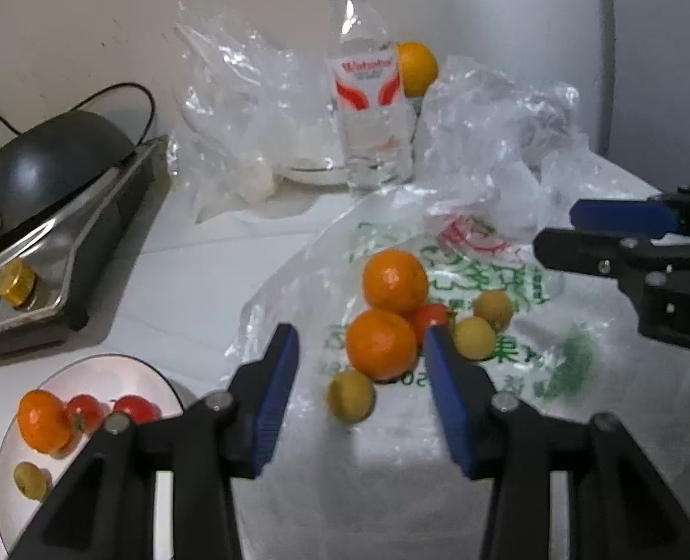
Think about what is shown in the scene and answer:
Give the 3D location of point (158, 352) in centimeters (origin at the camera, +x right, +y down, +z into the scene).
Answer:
(-14.3, 5.8, 24.2)

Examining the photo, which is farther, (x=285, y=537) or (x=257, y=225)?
(x=257, y=225)

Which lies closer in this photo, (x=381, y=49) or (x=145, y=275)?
(x=381, y=49)

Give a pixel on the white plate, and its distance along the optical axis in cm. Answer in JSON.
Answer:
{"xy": [90, 375], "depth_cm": 19.4}

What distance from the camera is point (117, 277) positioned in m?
0.333

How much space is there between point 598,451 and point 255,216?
14.87 inches

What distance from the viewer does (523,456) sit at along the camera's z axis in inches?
2.34

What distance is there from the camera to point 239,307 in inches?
10.62

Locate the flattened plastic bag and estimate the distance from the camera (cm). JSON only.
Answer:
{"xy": [418, 470], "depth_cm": 15.3}

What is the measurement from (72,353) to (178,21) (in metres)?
0.321

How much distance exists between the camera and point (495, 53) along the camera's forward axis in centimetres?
54.1

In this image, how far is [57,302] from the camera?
0.671ft

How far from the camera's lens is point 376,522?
13.5 cm

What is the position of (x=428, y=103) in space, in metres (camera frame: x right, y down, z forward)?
(0.065, -0.139, 0.249)

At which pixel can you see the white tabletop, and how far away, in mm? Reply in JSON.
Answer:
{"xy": [176, 301], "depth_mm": 288}

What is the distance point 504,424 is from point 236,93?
308mm

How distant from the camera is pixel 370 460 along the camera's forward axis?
162 millimetres

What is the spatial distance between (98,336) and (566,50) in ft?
3.096

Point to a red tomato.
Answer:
[429,317]

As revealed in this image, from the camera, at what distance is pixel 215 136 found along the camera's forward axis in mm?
294

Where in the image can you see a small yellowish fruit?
[31, 480]

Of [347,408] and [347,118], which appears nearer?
[347,408]
